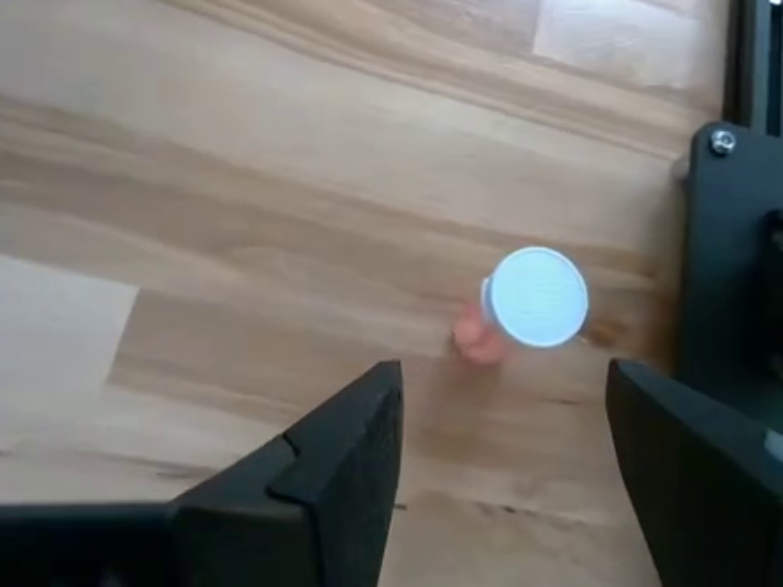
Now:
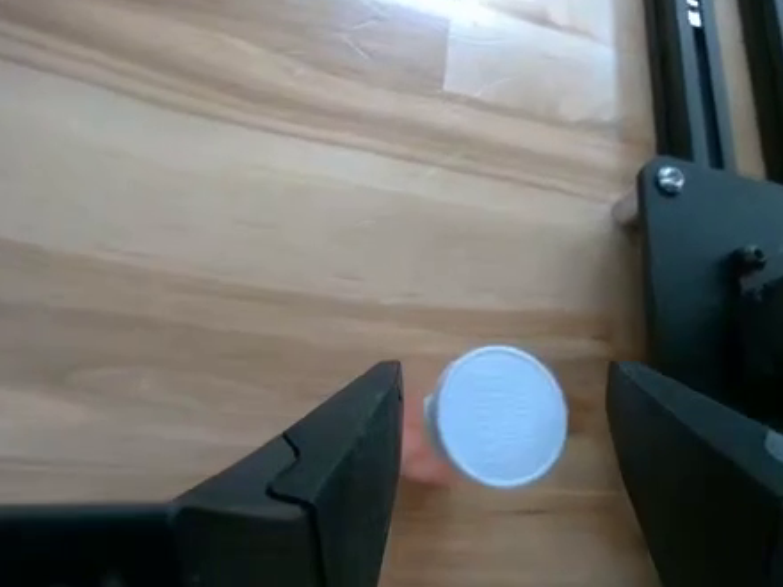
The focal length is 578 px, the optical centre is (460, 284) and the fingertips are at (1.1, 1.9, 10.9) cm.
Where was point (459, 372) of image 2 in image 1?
[511, 262]
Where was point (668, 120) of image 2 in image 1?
[737, 87]
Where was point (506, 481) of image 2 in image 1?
[537, 342]
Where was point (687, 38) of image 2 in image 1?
[764, 14]
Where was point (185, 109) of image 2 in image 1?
[318, 56]
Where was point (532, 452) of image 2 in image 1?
[557, 326]
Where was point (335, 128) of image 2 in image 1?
[436, 80]
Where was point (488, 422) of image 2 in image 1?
[527, 300]
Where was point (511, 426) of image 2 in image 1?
[543, 306]
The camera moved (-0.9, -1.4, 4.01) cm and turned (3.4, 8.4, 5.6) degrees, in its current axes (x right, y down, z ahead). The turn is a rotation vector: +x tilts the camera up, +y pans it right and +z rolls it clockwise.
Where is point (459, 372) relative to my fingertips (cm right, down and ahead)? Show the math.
Match in image 1: (511, 262)
Lens distortion: small
Without the rotation = (511, 262) rotated by (-3.4, -8.4, -5.6) degrees = (425, 296)
Shift in y = 296 - 372 = -76 px
Pixels from centre = 296 - 284 = 12 px
Depth = (focal length * move down - pixels from centre * move ahead) / shift = (578 * (-1.4) - 12 * 4.01) / (-76) = (-809.2 - 48.12) / (-76) = -857.32 / (-76) = 11.3 cm
Right of the camera = (x - centre x) * depth / focal length = (459 - 460) * 11.3 / 578 = 0.0 cm
Down from the camera = (y - centre y) * depth / focal length = (372 - 284) * 11.3 / 578 = 1.7 cm
Offset = (right, down, depth) - fingertips = (0.0, 1.7, 11.3) - (1.1, 1.9, 10.9) = (-1.1, -0.2, 0.4) cm
Is that point where the fingertips would close? yes
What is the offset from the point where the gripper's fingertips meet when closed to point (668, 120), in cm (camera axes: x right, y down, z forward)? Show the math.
Match in image 1: (737, 87)
Lens distortion: small
Without the rotation = (737, 87) rotated by (-3.4, -8.4, -5.6) degrees = (618, 114)
Shift in x = 618 - 668 = -50 px
Pixels from centre = 618 - 460 = 158 px
Depth = (focal length * move right - pixels from centre * move ahead) / shift = (578 * (-0.9) - 158 * 4.01) / (-50) = (-520.2 - 633.58) / (-50) = -1153.78 / (-50) = 23.1 cm
Right of the camera = (x - centre x) * depth / focal length = (668 - 460) * 23.1 / 578 = 8.3 cm
Down from the camera = (y - centre y) * depth / focal length = (120 - 284) * 23.1 / 578 = -6.6 cm
Offset = (right, down, depth) - fingertips = (8.3, -6.6, 23.1) - (1.1, 1.9, 10.9) = (7.2, -8.5, 12.2) cm
Is that point where the fingertips would close? no
